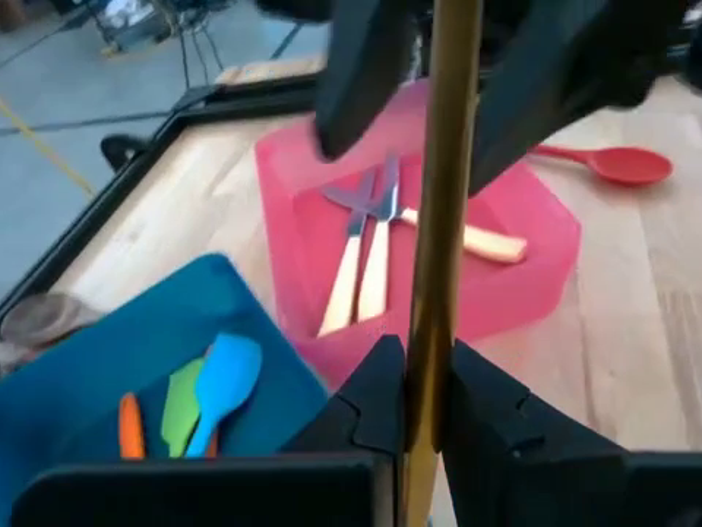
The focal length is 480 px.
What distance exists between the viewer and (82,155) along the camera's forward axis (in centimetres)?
280.9

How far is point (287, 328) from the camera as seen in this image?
0.914ft

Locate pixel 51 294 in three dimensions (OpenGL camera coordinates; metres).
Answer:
(-0.273, -0.029, -0.438)

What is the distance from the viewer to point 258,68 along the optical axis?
721mm

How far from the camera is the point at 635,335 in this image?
27.8 centimetres

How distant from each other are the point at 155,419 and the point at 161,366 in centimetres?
3.8

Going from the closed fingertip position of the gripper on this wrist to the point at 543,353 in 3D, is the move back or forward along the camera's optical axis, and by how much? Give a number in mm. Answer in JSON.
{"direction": "forward", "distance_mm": 177}

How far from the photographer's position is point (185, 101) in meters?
0.676

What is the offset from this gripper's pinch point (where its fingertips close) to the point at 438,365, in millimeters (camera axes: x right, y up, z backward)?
(2, 2, 25)

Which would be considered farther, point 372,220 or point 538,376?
point 372,220

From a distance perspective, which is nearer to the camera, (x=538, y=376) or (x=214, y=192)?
(x=538, y=376)

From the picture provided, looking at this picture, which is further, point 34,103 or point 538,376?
point 34,103

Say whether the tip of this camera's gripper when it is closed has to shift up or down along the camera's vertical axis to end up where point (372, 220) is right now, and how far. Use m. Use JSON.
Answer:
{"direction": "up", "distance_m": 0.057}

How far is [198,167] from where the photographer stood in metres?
0.572

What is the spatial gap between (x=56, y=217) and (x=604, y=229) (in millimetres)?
2661

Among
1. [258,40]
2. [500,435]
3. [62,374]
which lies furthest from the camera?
[258,40]

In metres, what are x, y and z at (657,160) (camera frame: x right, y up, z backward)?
(0.238, 0.080, -0.358)

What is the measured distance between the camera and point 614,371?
0.874 ft

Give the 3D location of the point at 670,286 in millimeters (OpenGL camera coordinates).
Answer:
(204, -15, -294)

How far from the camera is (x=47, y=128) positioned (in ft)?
10.739

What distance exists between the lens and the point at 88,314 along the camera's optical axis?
42.1 centimetres

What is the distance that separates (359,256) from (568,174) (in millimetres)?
189

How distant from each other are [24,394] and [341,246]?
243 millimetres

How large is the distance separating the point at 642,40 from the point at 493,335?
0.210 meters

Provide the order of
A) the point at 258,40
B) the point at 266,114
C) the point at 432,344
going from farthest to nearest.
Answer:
the point at 258,40, the point at 266,114, the point at 432,344

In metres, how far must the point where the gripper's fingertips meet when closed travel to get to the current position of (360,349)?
0.169

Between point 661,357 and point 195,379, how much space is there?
0.296 m
